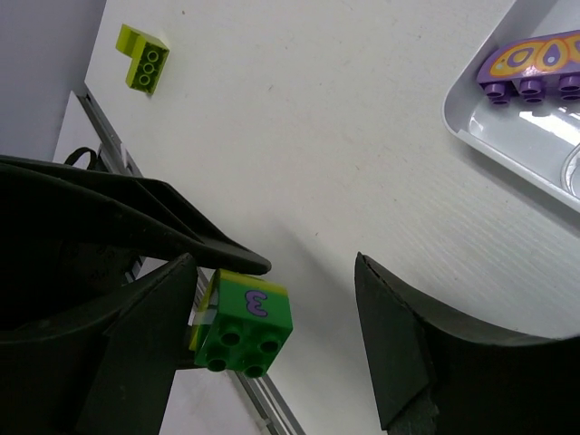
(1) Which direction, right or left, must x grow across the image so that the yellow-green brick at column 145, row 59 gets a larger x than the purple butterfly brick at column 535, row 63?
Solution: Left.
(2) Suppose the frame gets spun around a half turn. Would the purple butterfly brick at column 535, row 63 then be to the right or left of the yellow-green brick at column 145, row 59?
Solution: Left.
